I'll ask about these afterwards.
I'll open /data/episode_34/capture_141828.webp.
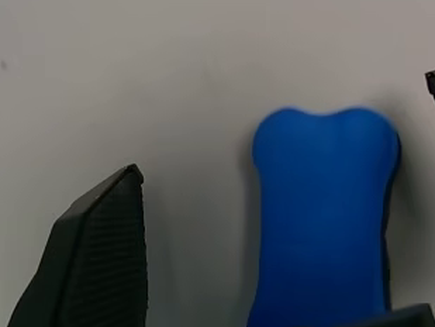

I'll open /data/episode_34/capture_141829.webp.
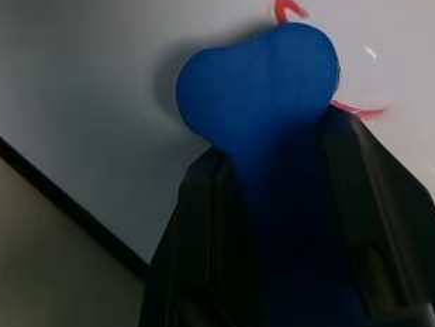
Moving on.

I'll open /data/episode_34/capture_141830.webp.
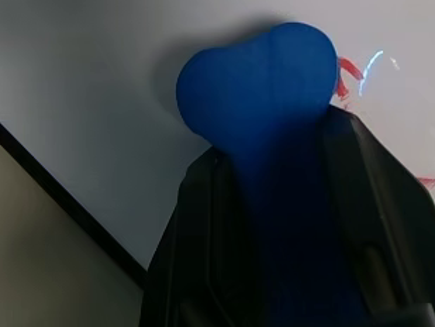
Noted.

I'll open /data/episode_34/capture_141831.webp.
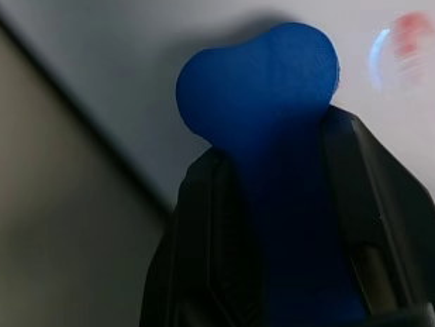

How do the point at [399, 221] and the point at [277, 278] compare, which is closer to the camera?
The point at [399, 221].
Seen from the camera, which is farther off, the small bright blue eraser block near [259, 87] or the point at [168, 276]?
The small bright blue eraser block near [259, 87].
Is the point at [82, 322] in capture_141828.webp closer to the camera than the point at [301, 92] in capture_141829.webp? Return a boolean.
True
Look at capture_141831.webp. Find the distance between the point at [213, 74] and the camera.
122 mm.
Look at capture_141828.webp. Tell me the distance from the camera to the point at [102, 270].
106 mm.
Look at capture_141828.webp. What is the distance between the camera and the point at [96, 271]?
104 mm.
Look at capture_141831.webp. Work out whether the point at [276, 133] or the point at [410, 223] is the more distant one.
The point at [276, 133].
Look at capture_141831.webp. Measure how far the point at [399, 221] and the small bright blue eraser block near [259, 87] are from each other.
46 mm.
